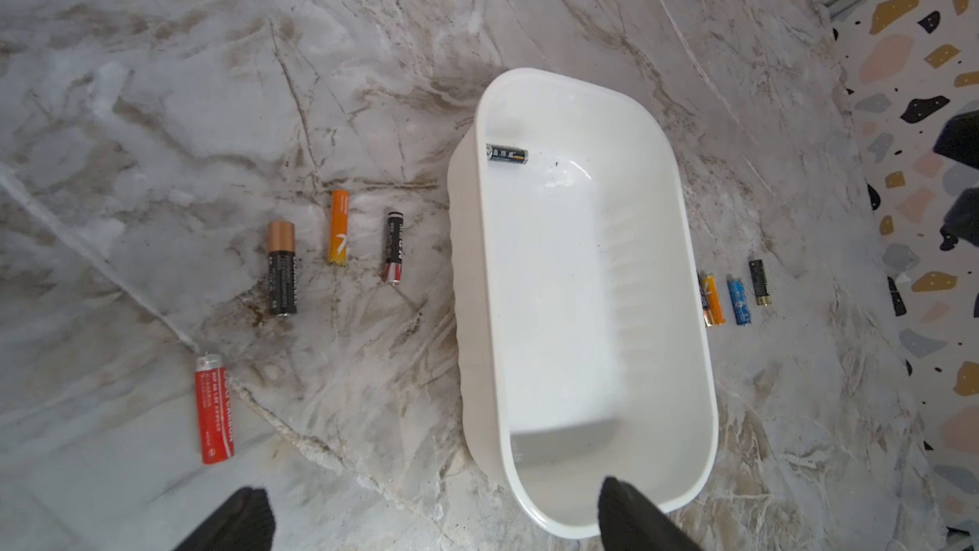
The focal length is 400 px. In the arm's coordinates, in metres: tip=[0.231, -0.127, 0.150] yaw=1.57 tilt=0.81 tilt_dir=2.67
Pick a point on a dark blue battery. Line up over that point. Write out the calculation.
Dark blue battery: at (737, 294)
Where the gripper would land: (325, 434)
Offset right in the picture ≈ 0.375 m
Offset up in the picture ≈ 0.100 m
Picture right, in the arm's axes = (cos(yaw), sin(yaw)) = (cos(1.57), sin(1.57)) = (0.001, 1.000)
Picture up, in the arm's axes = (-sin(yaw), cos(yaw)) = (-1.000, 0.001)
Move = offset right × picture right + offset up × picture up = 0.375 × (0.001, 1.000) + 0.100 × (-1.000, 0.001) = (-0.100, 0.375) m
Goal = tip + move = (0.231, -0.127) + (-0.100, 0.375) = (0.131, 0.248) m
Distance to move = √((-0.100)² + 0.375²) = 0.388 m
Lined up before the move (within 0.02 m)? 0.388 ≥ 0.02, so no
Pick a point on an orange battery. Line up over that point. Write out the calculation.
Orange battery: at (337, 250)
Where the gripper would land: (325, 434)
Offset right in the picture ≈ -0.001 m
Offset up in the picture ≈ 0.096 m
Picture right, in the arm's axes = (cos(yaw), sin(yaw)) = (cos(1.57), sin(1.57)) = (0.001, 1.000)
Picture up, in the arm's axes = (-sin(yaw), cos(yaw)) = (-1.000, 0.001)
Move = offset right × picture right + offset up × picture up = -0.001 × (0.001, 1.000) + 0.096 × (-1.000, 0.001) = (-0.096, -0.001) m
Goal = tip + move = (0.231, -0.127) + (-0.096, -0.001) = (0.135, -0.128) m
Distance to move = √((-0.096)² + (-0.001)²) = 0.096 m
Lined up before the move (within 0.02 m)? 0.096 ≥ 0.02, so no
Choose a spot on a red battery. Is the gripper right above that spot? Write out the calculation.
Red battery: at (214, 410)
Where the gripper would land: (325, 434)
Offset right in the picture ≈ -0.056 m
Offset up in the picture ≈ 0.014 m
Picture right, in the arm's axes = (cos(yaw), sin(yaw)) = (cos(1.57), sin(1.57)) = (0.001, 1.000)
Picture up, in the arm's axes = (-sin(yaw), cos(yaw)) = (-1.000, 0.001)
Move = offset right × picture right + offset up × picture up = -0.056 × (0.001, 1.000) + 0.014 × (-1.000, 0.001) = (-0.014, -0.056) m
Goal = tip + move = (0.231, -0.127) + (-0.014, -0.056) = (0.217, -0.183) m
Distance to move = √((-0.014)² + (-0.056)²) = 0.058 m
Lined up (within 0.02 m)? 0.058 ≥ 0.02, so no
